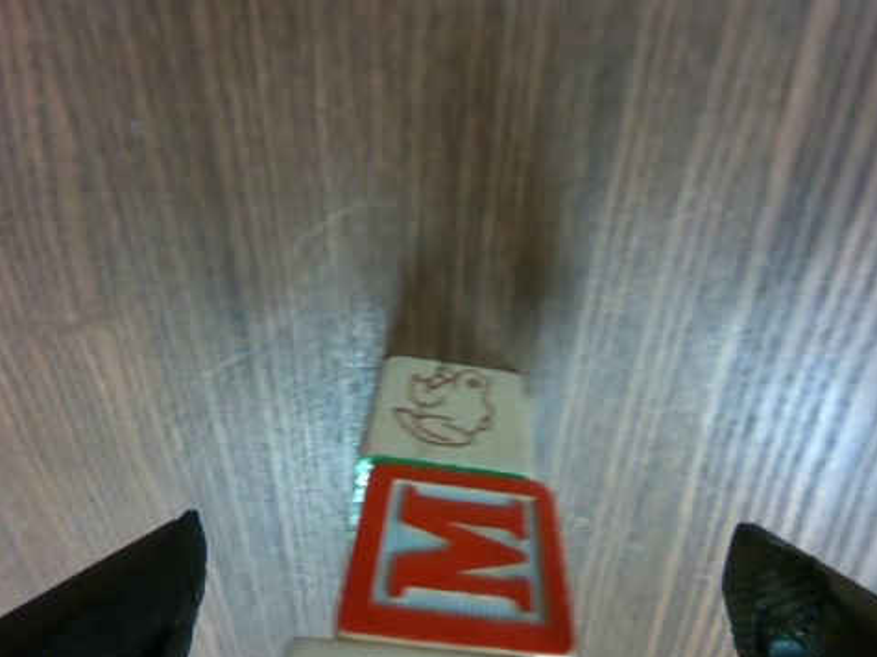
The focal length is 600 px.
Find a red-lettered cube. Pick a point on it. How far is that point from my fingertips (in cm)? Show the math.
Where the fingertips would meet: at (463, 550), depth ~ 9.5 cm
Red-lettered cube: at (456, 573), depth ~ 8.1 cm
Forward = object depth - fingertip depth = 8.1 - 9.5 = -1.4 cm
Right of the fingertips ~ -0.1 cm
Down from the fingertips ~ -0.2 cm
Total distance = sqrt(forward**2 + right**2 + down**2) = sqrt((-1.4)**2 + (-0.1)**2 + (-0.2)**2) = 1.4 cm
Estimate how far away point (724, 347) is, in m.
0.12
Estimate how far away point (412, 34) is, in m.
0.09
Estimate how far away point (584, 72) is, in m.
0.10
